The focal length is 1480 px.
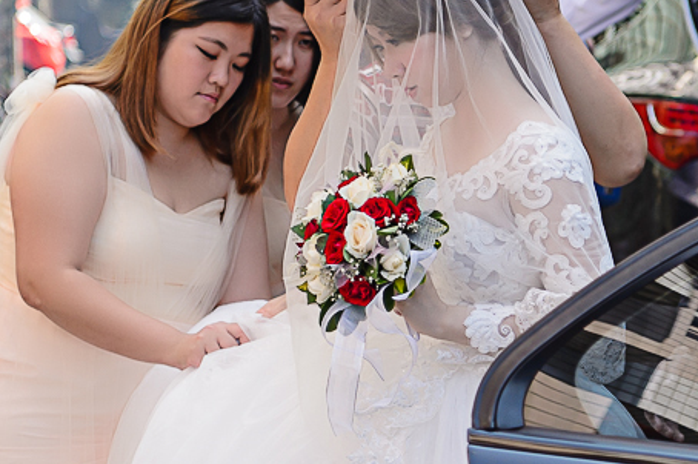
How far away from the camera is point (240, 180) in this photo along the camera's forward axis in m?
3.02

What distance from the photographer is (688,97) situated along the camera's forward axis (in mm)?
4778

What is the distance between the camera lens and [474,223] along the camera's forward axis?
7.68 ft

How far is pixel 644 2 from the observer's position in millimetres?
5324

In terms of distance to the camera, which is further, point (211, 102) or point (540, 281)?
point (211, 102)

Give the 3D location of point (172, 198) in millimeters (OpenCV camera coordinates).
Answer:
(-341, -64, 2941)

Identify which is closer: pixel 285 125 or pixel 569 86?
pixel 569 86

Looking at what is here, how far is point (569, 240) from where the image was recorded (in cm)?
228

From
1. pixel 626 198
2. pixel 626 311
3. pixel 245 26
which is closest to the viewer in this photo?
pixel 626 311

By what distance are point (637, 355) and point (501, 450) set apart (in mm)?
219

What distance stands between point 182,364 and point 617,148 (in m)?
0.89

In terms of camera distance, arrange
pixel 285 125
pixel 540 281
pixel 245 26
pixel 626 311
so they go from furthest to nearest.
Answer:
1. pixel 285 125
2. pixel 245 26
3. pixel 540 281
4. pixel 626 311

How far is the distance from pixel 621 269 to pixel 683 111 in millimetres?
3044

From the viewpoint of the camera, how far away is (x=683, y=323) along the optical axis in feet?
6.21

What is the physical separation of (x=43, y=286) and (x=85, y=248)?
0.35ft

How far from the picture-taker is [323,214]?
2229 millimetres

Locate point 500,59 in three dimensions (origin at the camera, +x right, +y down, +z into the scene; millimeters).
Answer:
(254, -291, 2480)

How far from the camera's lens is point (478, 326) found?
2240 millimetres

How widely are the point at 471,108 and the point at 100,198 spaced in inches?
29.9

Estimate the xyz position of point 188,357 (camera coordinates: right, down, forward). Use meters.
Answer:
(-0.28, 0.22, 2.65)

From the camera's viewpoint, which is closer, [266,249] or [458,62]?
[458,62]

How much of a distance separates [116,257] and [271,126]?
1.61ft

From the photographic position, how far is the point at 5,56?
1845 cm
